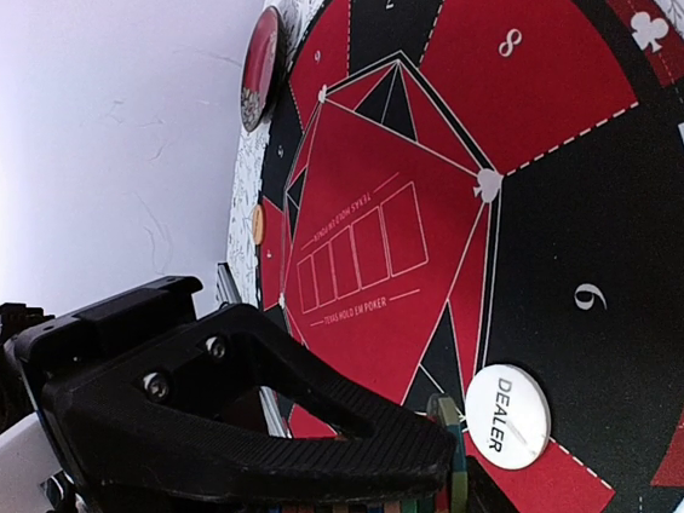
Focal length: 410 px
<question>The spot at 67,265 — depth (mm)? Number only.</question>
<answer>634</answer>
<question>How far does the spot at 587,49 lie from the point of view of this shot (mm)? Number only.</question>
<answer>119</answer>
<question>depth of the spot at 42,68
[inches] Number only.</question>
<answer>18.6</answer>
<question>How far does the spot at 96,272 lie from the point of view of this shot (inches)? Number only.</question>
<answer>26.3</answer>
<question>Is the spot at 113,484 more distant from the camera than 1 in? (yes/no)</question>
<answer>yes</answer>
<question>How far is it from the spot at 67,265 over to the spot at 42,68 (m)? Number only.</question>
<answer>0.344</answer>
